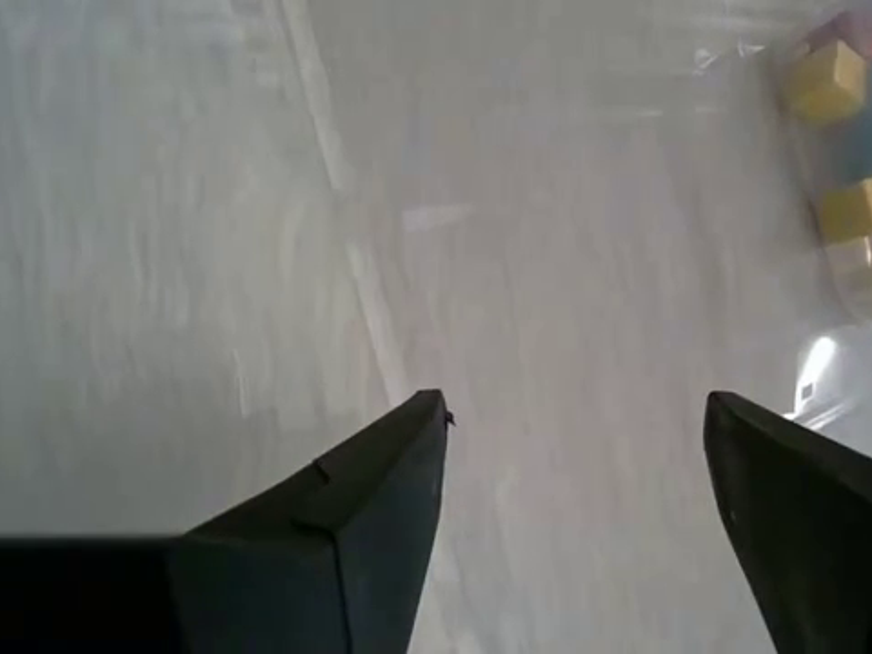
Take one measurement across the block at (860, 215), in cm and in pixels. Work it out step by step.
Physical span ≈ 2.9 cm
Endpoints: (852, 187), (866, 236)
Apparent span = √((866 − 852)² + (236 − 187)²) = 51 px
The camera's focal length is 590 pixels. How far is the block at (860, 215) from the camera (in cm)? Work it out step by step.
Distance from the camera = focal length × physical span ÷ apparent span = 590 × 2.9 ÷ 51 = 33.5 cm
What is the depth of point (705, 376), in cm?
29.1
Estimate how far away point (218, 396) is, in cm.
18.3
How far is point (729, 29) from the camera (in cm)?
33.8
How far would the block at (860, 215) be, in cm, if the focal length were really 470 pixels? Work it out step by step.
Distance from the camera = focal length × physical span ÷ apparent span = 470 × 2.9 ÷ 51 = 26.7 cm
